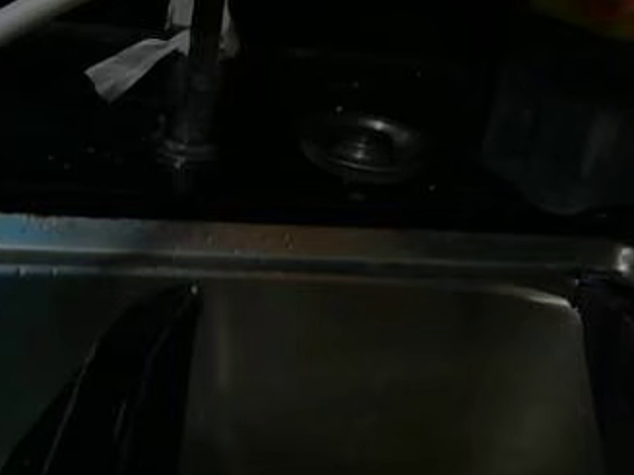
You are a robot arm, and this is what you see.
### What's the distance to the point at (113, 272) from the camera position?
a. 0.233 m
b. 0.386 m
b

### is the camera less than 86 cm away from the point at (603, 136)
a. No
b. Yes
b

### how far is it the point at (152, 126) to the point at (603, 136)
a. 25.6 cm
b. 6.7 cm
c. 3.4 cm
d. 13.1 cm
a

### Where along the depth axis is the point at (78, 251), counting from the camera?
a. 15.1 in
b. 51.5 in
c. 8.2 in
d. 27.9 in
a

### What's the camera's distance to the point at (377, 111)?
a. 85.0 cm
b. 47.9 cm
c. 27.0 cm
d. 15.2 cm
b

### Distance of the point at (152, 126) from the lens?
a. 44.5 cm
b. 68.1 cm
a

